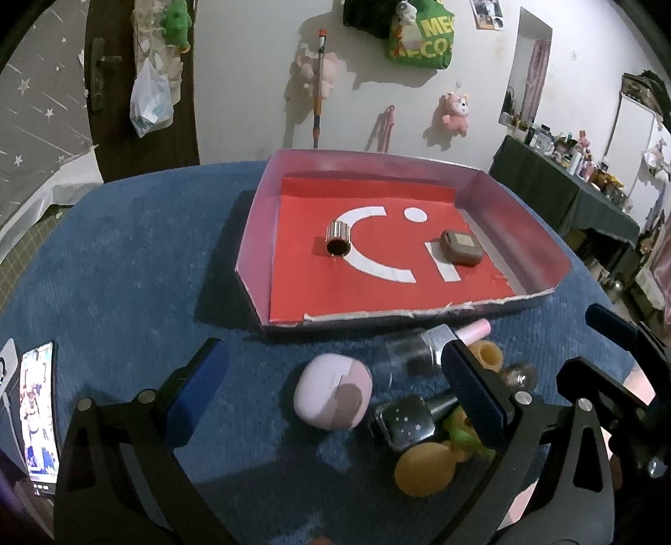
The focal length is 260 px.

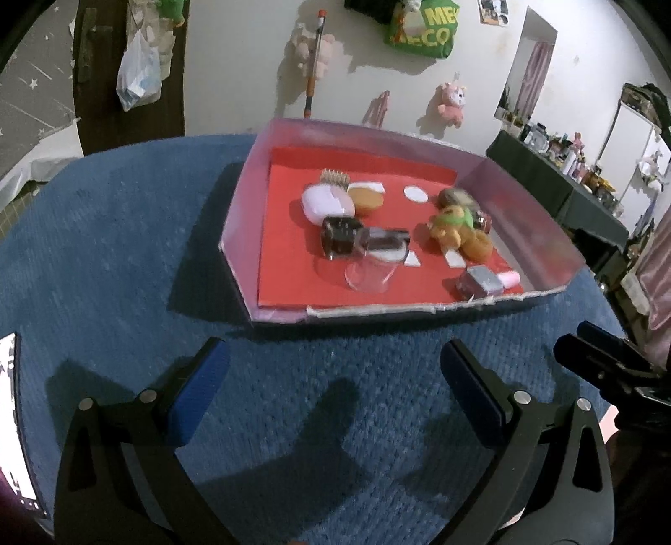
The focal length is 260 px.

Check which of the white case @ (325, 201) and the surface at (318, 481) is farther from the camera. The white case @ (325, 201).
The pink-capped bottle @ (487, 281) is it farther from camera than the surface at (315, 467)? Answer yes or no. Yes.
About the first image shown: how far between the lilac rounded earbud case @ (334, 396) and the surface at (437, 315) Around 3.8 inches.
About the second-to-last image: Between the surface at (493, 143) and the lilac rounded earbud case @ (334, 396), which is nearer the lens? The lilac rounded earbud case @ (334, 396).
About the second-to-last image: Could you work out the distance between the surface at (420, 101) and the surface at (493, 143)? Around 22.1 inches.
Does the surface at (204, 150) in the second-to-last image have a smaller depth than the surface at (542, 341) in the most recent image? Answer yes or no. No.
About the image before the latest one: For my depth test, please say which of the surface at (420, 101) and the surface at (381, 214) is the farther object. The surface at (420, 101).
